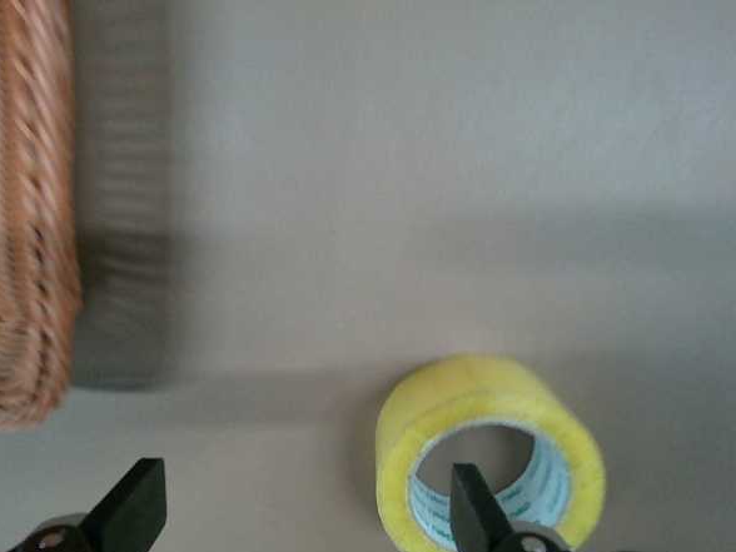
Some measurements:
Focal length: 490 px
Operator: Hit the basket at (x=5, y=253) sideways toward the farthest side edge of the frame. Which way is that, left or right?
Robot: Right.
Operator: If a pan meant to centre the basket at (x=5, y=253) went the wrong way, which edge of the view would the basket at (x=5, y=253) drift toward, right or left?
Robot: Left.
